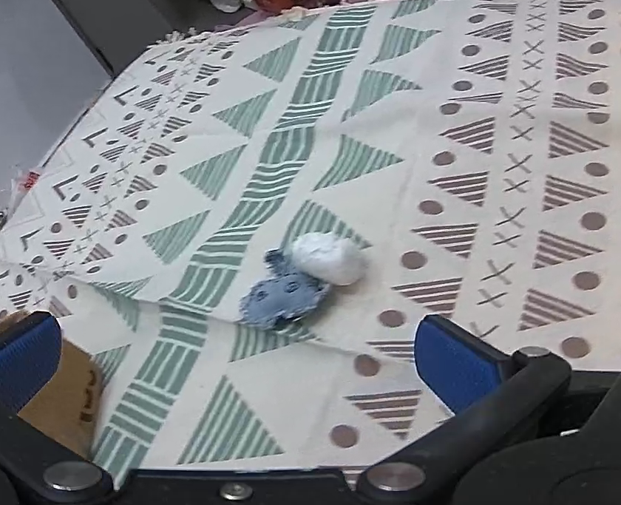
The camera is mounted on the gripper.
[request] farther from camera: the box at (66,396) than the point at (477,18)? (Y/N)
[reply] N
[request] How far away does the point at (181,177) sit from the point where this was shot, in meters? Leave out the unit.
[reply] 0.563
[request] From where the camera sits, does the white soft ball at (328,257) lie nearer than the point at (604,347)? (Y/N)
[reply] N
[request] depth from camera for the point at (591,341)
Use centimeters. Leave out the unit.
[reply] 29.1
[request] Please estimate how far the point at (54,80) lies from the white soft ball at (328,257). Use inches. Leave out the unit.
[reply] 62.9
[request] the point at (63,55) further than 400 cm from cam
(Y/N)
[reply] N
